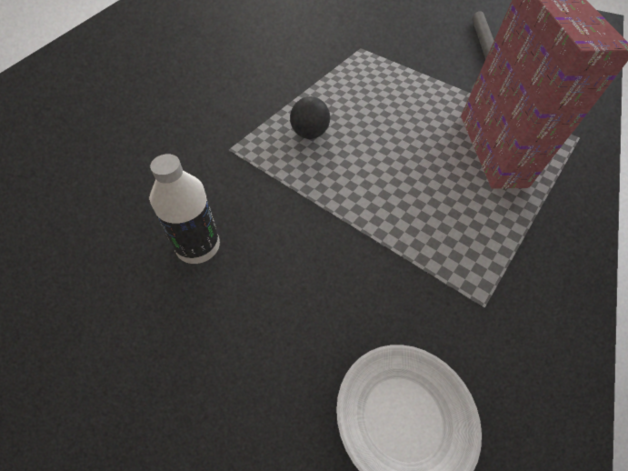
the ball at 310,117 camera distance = 0.582 metres
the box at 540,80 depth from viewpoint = 0.470 metres
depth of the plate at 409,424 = 0.392 metres
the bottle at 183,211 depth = 0.403 metres
